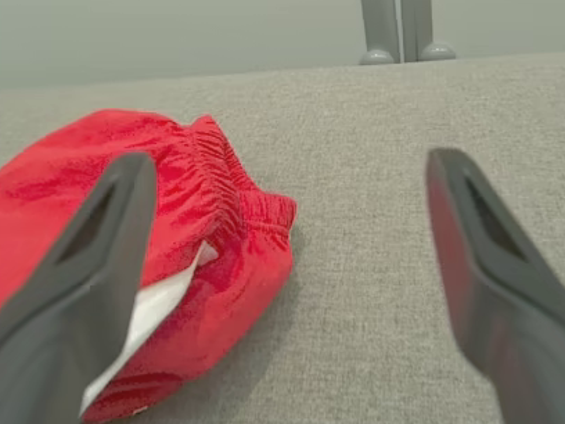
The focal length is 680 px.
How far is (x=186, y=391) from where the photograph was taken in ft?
0.844

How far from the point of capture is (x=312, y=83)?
1.476ft

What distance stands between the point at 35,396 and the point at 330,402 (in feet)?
0.604

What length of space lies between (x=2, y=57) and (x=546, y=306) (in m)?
0.863

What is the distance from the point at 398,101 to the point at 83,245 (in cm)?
33.4

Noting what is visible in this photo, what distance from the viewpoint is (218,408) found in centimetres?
25.1

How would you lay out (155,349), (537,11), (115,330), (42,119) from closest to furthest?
(115,330) → (155,349) → (42,119) → (537,11)

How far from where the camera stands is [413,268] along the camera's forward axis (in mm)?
285

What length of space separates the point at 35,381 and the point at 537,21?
72.2 cm

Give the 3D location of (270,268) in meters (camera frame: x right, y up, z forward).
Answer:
(-0.004, -0.020, 0.261)

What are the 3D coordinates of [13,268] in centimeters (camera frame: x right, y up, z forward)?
(-8.7, -1.8, 22.3)

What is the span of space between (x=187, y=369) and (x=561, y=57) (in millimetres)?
321

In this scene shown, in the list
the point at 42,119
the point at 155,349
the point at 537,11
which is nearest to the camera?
the point at 155,349

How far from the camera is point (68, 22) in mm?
784

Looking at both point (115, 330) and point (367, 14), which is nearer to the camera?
point (115, 330)

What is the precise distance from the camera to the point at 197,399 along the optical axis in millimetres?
254

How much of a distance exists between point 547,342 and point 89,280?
53 millimetres

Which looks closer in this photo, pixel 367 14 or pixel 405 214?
pixel 405 214

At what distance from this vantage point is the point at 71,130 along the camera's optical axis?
0.276 meters

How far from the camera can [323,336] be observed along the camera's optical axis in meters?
0.265

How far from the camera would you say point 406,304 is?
0.270 m

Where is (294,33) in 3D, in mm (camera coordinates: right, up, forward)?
(14, 198, 749)

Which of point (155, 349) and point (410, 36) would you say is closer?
point (155, 349)
